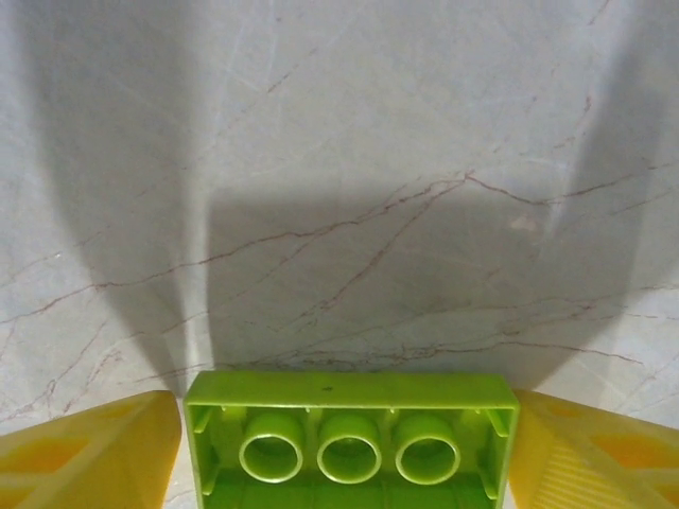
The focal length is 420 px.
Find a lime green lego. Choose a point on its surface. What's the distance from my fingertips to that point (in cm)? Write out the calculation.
Where the fingertips would meet: at (337, 413), depth ~ 9.3 cm
Lime green lego: at (286, 440), depth ~ 8.1 cm
Forward = object depth - fingertip depth = 8.1 - 9.3 = -1.2 cm
Right of the fingertips ~ -1.0 cm
Down from the fingertips ~ 0.1 cm
Total distance = sqrt(forward**2 + right**2 + down**2) = sqrt((-1.2)**2 + (-1.0)**2 + 0.1**2) = 1.6 cm
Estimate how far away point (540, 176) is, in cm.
7.7
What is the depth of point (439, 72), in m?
0.07
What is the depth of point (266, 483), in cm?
9.1
